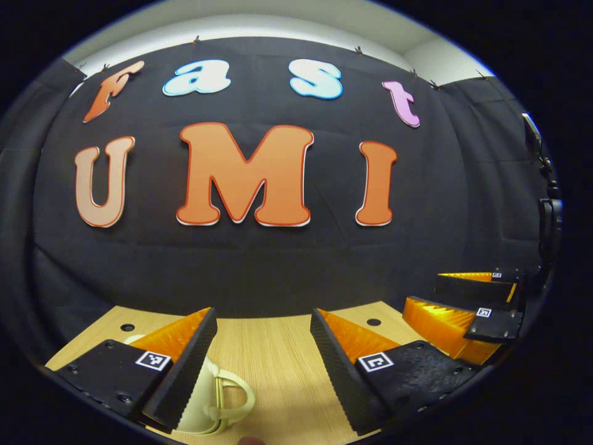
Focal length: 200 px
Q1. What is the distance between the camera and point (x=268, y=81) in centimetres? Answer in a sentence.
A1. Point (x=268, y=81) sits 49.4 centimetres from the camera.

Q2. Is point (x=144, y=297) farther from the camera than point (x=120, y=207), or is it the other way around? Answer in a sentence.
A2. Of point (x=144, y=297) and point (x=120, y=207), the one farther from the camera is point (x=144, y=297).

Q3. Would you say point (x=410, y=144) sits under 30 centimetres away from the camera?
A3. Nope.

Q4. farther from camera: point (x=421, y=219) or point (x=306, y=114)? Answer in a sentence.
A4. Measured from the camera, the farther of point (x=421, y=219) and point (x=306, y=114) is point (x=421, y=219).

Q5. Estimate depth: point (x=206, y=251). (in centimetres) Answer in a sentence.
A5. As far as I can tell, point (x=206, y=251) is 55.2 centimetres from the camera.

